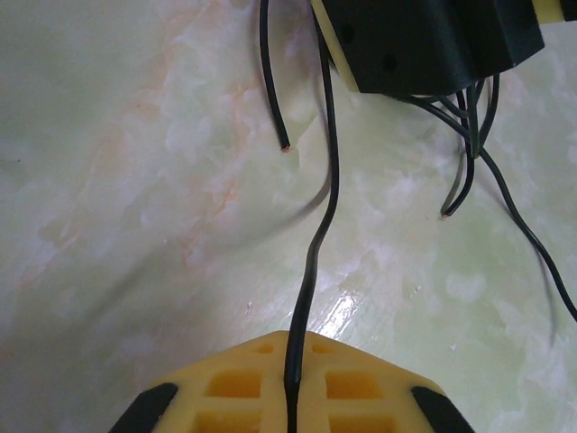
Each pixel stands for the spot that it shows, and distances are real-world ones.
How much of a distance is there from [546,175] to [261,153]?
0.585 ft

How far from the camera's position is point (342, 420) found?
0.188 feet

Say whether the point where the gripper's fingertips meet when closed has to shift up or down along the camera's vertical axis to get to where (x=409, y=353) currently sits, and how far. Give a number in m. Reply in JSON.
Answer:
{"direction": "down", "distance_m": 0.028}

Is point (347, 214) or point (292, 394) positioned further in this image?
point (347, 214)

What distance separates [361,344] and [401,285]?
0.031m

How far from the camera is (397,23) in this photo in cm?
9.6

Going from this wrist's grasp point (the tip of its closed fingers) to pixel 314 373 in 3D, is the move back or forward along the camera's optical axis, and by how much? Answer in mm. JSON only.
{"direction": "back", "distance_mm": 28}

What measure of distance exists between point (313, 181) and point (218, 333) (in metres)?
0.068

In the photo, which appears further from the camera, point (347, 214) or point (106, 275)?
point (347, 214)

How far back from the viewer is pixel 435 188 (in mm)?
171

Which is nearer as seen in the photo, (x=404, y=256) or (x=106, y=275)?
(x=106, y=275)

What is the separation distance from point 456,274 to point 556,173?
0.110 meters

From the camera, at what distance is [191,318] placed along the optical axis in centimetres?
11.7

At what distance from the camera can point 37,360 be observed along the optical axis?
0.323ft

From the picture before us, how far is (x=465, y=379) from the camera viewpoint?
0.157 m

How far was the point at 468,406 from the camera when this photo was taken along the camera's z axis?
0.155 m

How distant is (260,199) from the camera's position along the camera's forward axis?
0.439 ft

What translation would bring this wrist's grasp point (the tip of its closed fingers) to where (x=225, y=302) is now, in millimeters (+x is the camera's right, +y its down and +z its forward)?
(-23, 0, 27)

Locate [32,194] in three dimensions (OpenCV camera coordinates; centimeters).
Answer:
(-7.7, -0.7, 10.5)

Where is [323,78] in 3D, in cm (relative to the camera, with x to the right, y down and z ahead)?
(1.5, -6.0, 15.6)

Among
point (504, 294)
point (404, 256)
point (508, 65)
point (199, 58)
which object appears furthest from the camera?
point (504, 294)

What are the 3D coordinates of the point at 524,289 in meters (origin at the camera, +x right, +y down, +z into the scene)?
(0.123, 0.038, 0.183)

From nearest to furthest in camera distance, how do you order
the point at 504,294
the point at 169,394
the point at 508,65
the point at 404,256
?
the point at 169,394
the point at 508,65
the point at 404,256
the point at 504,294

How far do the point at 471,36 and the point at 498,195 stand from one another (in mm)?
124

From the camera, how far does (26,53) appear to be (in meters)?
0.112

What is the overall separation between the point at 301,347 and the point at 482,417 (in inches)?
5.32

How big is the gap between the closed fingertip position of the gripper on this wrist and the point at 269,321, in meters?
0.033
